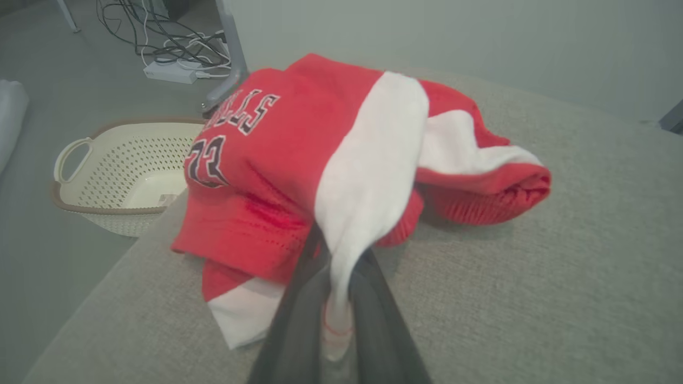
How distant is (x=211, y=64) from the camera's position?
3.076ft

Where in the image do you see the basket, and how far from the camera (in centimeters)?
[103,171], 50.7 centimeters

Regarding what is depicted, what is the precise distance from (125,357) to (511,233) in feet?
0.709

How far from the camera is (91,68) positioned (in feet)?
3.031

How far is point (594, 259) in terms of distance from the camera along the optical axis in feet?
0.461

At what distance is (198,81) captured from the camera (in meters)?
0.874

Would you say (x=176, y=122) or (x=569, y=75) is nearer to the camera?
(x=569, y=75)

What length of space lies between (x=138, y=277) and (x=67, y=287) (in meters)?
0.511

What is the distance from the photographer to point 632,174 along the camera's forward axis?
18.3 cm

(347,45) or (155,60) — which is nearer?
(347,45)

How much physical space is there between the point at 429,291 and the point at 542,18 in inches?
20.66

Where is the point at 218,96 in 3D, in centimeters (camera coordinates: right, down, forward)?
(-35.6, -27.9, 78.0)

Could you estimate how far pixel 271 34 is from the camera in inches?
26.03

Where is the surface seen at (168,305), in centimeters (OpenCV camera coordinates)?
(-9.2, 6.1, 13.7)

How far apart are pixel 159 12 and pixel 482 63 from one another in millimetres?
1120

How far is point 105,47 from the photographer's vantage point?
1.005m

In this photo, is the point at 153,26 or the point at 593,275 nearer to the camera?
the point at 593,275

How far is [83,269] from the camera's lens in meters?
0.485
